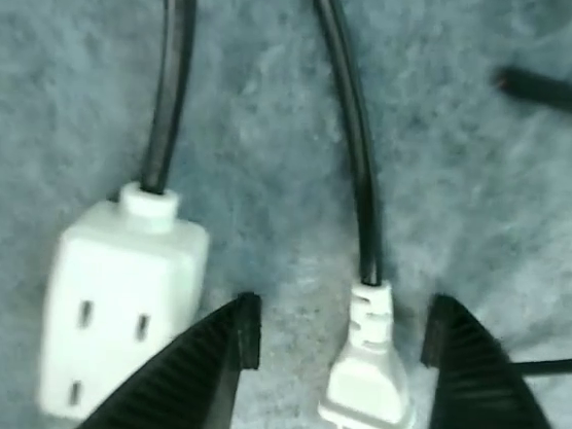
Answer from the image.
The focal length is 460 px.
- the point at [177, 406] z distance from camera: 8.5 cm
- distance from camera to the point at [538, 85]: 9.5 cm
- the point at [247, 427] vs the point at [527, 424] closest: the point at [527, 424]
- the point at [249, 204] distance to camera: 10.7 cm
